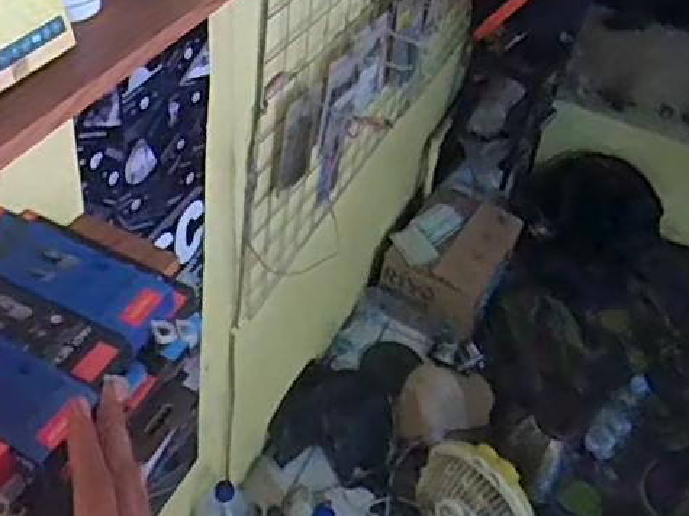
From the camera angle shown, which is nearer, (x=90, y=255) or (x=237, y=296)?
(x=90, y=255)

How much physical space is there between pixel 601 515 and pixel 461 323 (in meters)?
0.569

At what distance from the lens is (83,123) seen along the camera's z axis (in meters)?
0.656

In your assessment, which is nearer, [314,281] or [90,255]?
[90,255]

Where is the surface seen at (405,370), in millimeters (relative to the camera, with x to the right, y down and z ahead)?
(154, 287, 2112)

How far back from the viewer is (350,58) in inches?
47.47

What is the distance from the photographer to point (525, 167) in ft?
9.051

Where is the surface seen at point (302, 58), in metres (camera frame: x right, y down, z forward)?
(-0.056, -0.263, 1.073)

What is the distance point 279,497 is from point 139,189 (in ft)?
3.667

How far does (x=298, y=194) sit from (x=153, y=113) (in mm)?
541

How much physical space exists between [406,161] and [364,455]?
786 mm

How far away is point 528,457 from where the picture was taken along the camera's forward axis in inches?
69.70

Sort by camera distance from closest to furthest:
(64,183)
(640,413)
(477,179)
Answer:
(64,183) < (640,413) < (477,179)

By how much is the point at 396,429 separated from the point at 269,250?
0.845m

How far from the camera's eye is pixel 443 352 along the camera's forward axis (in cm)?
214.5

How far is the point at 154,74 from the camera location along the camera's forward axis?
732 mm

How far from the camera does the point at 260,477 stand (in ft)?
5.790

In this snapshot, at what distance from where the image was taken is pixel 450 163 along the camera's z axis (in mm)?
2480

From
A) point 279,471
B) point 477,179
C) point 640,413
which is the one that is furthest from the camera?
point 477,179

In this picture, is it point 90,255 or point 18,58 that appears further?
point 90,255

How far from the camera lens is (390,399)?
2009 mm

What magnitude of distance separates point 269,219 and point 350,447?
2.747 feet

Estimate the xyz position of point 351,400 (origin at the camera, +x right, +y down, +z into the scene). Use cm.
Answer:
(1.6, 34.0, 196.3)
